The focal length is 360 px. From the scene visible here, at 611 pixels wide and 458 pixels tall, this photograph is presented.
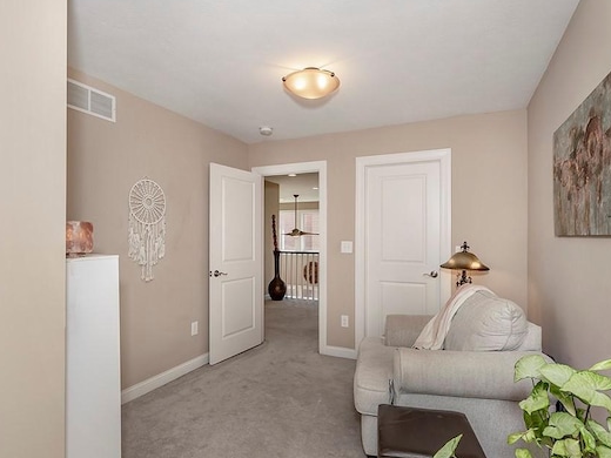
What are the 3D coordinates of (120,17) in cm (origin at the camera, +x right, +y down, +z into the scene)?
(-97, -111, 183)

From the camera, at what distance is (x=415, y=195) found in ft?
12.2

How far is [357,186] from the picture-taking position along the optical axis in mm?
3870

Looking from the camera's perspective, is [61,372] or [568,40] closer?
[61,372]

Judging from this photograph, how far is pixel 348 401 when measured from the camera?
2848mm

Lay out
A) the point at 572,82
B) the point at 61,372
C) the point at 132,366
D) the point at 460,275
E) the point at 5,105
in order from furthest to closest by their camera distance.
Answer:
1. the point at 460,275
2. the point at 132,366
3. the point at 572,82
4. the point at 61,372
5. the point at 5,105

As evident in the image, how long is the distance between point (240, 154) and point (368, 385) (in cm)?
308

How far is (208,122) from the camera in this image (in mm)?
3579

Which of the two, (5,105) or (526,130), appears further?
(526,130)

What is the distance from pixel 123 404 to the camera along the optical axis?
2.68 metres

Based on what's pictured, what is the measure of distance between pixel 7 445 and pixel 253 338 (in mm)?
3163

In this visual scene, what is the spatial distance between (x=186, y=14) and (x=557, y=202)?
2.34 metres

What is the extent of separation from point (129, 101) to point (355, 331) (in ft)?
10.0

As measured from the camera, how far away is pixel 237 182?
396 cm

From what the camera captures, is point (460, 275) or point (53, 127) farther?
point (460, 275)

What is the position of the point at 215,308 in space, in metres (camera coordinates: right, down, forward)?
(-0.92, 0.81, 3.62)

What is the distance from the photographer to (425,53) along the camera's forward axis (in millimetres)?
2280

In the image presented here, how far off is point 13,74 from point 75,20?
1.00 meters

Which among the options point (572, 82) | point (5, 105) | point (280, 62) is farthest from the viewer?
point (280, 62)

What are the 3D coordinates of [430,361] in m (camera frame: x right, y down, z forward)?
(0.63, 0.67, 1.87)

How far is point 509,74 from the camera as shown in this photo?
2595mm

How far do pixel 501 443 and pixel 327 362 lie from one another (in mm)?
2010

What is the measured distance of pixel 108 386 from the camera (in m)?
1.60
